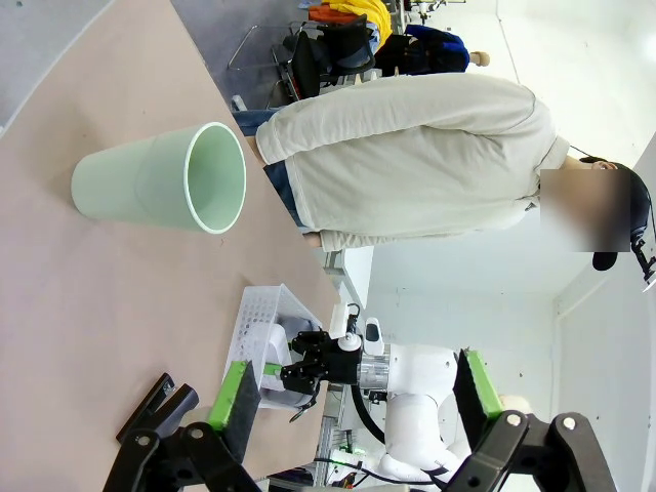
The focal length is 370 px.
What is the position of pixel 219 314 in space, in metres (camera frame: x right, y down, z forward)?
(-0.188, 0.082, 0.578)

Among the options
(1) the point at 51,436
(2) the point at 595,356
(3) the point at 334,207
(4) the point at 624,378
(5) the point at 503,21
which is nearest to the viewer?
(1) the point at 51,436

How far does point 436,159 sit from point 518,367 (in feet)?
11.257

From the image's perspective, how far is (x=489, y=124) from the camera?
26.48 inches

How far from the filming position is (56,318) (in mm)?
282

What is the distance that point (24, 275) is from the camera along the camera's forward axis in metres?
0.244

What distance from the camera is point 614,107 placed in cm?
265.5

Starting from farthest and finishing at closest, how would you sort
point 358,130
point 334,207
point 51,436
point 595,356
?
point 595,356
point 334,207
point 358,130
point 51,436

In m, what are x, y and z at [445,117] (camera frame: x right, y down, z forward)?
(0.215, -0.287, 0.667)

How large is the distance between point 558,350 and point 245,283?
3735mm

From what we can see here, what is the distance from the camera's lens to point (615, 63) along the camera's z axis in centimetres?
272.6

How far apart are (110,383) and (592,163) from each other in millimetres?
1038

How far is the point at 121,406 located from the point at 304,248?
0.642m

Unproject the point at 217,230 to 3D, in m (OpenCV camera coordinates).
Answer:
(-0.095, -0.027, 0.288)

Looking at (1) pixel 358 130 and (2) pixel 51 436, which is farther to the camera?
(1) pixel 358 130

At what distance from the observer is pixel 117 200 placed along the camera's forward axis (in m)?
0.272

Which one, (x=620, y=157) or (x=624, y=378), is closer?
(x=624, y=378)

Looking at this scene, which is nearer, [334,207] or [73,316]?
[73,316]

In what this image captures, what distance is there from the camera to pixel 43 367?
262mm

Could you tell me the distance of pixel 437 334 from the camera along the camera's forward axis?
378.9 cm

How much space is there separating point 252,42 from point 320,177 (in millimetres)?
1840

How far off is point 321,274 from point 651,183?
229.1 cm

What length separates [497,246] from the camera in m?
3.114
